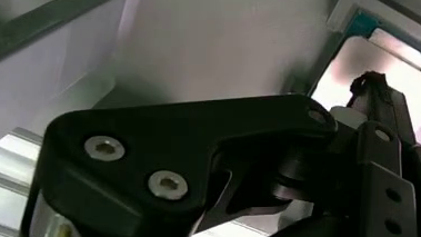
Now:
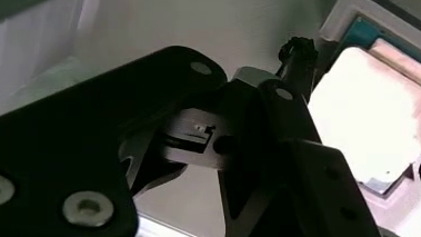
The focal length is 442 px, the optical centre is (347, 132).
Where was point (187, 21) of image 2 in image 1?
[211, 21]
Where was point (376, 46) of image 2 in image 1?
[374, 35]
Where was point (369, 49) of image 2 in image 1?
[369, 38]
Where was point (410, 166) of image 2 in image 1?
hidden
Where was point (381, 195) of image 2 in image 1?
hidden
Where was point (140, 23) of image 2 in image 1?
[171, 24]
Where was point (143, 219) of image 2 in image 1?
hidden
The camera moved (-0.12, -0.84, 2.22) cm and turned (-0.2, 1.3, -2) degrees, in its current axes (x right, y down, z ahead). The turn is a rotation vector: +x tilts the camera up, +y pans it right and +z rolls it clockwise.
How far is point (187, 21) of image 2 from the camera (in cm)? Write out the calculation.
In image 1: (211, 21)
Lens distortion: small
With the camera's turn undone = (211, 21) rotated by (0.2, -1.3, 2) degrees = (204, 14)
Shift in x = 204 - 187 = 17 px
Pixels from centre = 204 - 347 = -143 px
Depth = (focal length * move right - pixels from centre * move ahead) / shift = (442 * (-0.12) - (-143) * 2.22) / 17 = (-53.04 - (-317.46)) / 17 = 264.42 / 17 = 15.6 cm
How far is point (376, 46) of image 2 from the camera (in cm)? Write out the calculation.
In image 1: (374, 35)
Lens distortion: small
With the camera's turn undone = (374, 35) rotated by (0.2, -1.3, 2) degrees = (367, 34)
Shift in y = 34 - 46 = -12 px
Pixels from centre = 34 - 132 = -98 px
Depth = (focal length * move down - pixels from centre * move ahead) / shift = (442 * (-0.84) - (-98) * 2.22) / (-12) = (-371.28 - (-217.56)) / (-12) = -153.72 / (-12) = 12.8 cm
